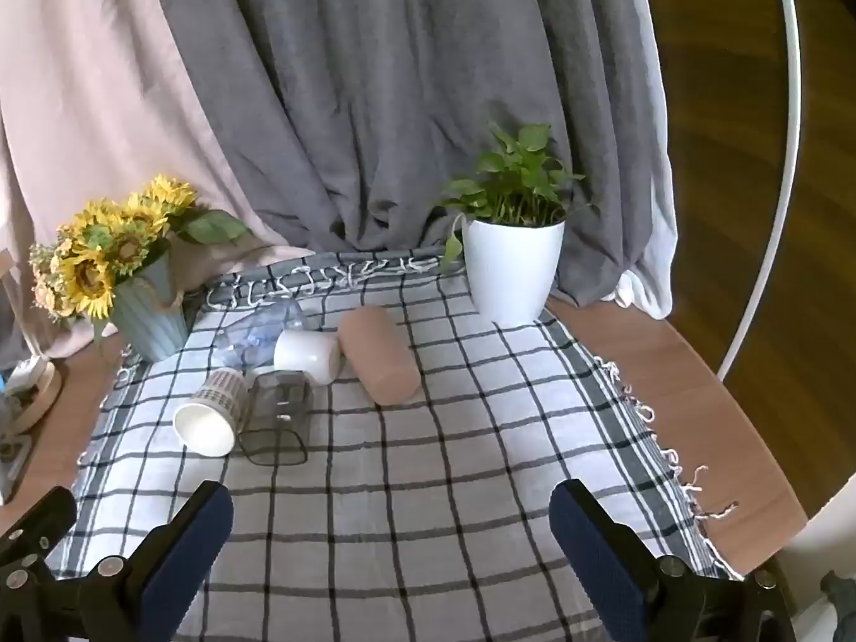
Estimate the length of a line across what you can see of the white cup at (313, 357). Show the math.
Physical span ≈ 8.1 cm
Endpoints: (274, 353), (341, 360)
Apparent span = sqrt((341 - 274)^2 + (360 - 353)^2) = 67 px
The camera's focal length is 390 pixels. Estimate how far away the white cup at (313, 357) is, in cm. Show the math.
Depth = focal length * physical span / apparent span = 390 * 8.1 / 67 = 47.1 cm
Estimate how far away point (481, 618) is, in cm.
26.1
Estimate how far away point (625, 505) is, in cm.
31.1
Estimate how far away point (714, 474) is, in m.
0.315
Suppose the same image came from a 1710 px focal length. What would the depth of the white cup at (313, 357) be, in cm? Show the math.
Depth = focal length * physical span / apparent span = 1710 * 8.1 / 67 = 206.7 cm
